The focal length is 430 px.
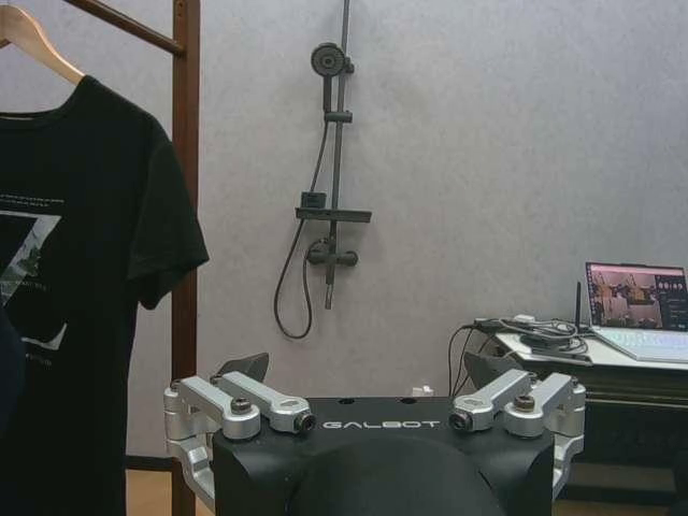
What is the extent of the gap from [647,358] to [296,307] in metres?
1.180

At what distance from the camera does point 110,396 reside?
548 millimetres

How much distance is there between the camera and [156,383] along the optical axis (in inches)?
69.48

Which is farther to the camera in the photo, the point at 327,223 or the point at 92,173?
the point at 327,223

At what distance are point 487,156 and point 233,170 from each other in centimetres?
99.1

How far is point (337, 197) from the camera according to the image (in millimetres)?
1608

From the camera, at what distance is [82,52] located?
5.407 ft

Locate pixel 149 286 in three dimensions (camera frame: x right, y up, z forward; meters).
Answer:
(-0.253, -0.030, 0.545)

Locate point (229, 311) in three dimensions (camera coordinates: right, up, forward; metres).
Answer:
(-0.471, -0.195, 1.718)

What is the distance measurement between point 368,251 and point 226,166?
652 mm

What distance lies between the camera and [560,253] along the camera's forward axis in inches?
65.42

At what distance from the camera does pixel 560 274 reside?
65.72 inches

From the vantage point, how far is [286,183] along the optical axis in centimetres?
166.8

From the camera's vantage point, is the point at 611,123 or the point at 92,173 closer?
the point at 92,173

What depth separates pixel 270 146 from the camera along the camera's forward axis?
5.438 ft

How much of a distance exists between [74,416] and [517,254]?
1.537 metres

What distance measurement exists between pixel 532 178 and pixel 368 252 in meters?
0.698

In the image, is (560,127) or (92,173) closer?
(92,173)

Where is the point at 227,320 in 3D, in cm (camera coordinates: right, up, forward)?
(-48.1, -23.5, 172.2)

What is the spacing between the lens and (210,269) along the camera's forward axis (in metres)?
1.688

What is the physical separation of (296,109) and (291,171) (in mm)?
240
